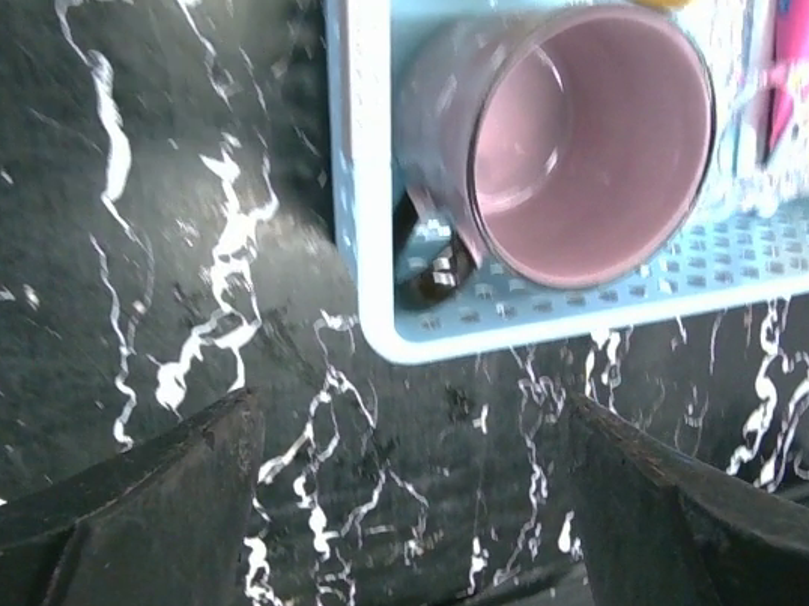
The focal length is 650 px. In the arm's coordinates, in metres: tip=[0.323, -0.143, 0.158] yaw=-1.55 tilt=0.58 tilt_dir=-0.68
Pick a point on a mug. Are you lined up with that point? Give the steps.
Mug: pixel (552, 119)
Where the gripper would land: (281, 233)
Error right in the image ~ 0.105 m
Error up in the image ~ 0.044 m
Image right, in the arm's axes = (cos(yaw), sin(yaw)) = (cos(-1.55), sin(-1.55)) = (0.021, -1.000)
Image up, in the arm's axes = (-sin(yaw), cos(yaw)) = (1.000, 0.021)
Move = error right * image right + error up * image up = 0.105 * (0.021, -1.000) + 0.044 * (1.000, 0.021) = (0.046, -0.104) m
Target = tip + move = (0.323, -0.143) + (0.046, -0.104) = (0.369, -0.247) m
Length of the move = sqrt(0.046**2 + (-0.104)**2) = 0.114 m
Lined up (within 0.02 m)? 0.114 >= 0.02, so no
